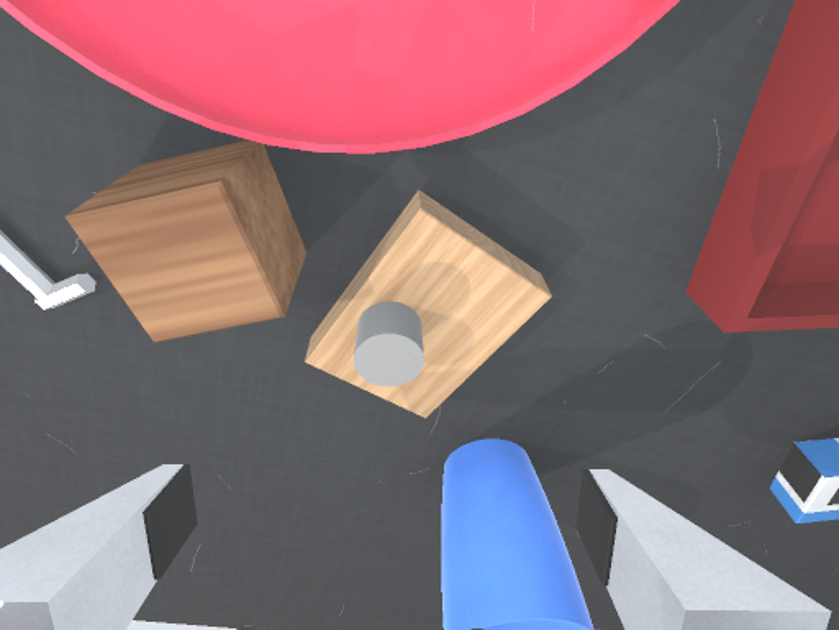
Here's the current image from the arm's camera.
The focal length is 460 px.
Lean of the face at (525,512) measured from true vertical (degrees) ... 5°
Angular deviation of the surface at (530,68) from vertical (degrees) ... 48°
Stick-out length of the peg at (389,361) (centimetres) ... 1.8 cm
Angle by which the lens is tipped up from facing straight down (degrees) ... 36°
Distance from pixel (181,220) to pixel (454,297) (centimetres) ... 8.4 cm
